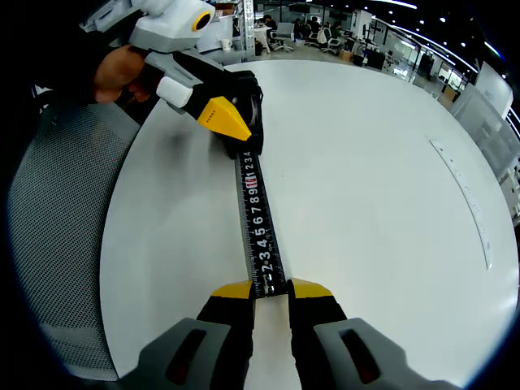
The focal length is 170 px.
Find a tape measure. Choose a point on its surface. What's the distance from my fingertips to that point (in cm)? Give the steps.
Where the fingertips would meet: at (270, 278), depth ~ 12.5 cm
Tape measure: at (261, 245), depth ~ 12.8 cm
Ahead = object depth - fingertip depth = 12.8 - 12.5 = 0.3 cm
Right of the fingertips ~ -0.7 cm
Down from the fingertips ~ -2.7 cm
Distance = sqrt(ahead**2 + right**2 + down**2) = sqrt(0.3**2 + (-0.7)**2 + (-2.7)**2) = 2.8 cm
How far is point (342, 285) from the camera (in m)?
0.121
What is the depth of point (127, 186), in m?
0.183
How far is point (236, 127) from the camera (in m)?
0.140
